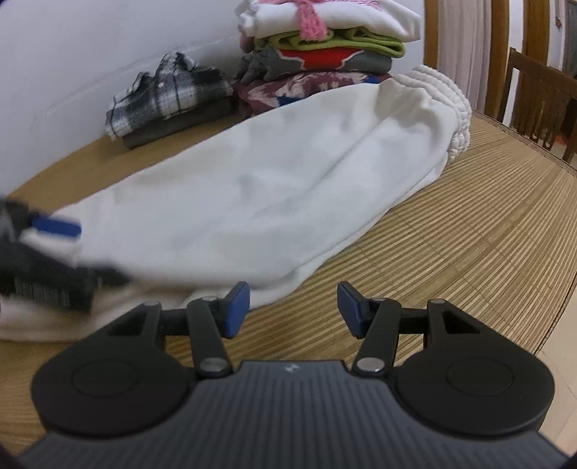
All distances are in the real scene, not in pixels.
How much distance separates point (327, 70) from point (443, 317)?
1.313ft

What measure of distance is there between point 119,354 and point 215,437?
0.125 feet

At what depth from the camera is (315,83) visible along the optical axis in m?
0.343

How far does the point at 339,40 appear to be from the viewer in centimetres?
31.1

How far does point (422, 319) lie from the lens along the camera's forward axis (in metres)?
0.089

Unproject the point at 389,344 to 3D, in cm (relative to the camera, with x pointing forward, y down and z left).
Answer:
(7.0, 2.8, -2.7)

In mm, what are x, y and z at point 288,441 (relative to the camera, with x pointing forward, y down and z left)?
(39, 35, 1)

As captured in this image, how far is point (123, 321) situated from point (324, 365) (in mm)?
70

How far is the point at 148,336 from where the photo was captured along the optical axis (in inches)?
2.76

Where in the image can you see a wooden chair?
[537, 94]

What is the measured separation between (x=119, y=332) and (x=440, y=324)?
0.354 ft

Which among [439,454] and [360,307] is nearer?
[439,454]

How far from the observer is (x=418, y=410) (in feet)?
0.143

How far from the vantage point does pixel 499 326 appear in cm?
15.3

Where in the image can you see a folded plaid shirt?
[170, 94]

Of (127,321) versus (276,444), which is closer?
(276,444)

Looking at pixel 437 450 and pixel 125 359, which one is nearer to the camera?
pixel 437 450

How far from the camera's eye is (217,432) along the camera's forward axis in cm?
4.0

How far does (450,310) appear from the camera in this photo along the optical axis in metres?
0.085
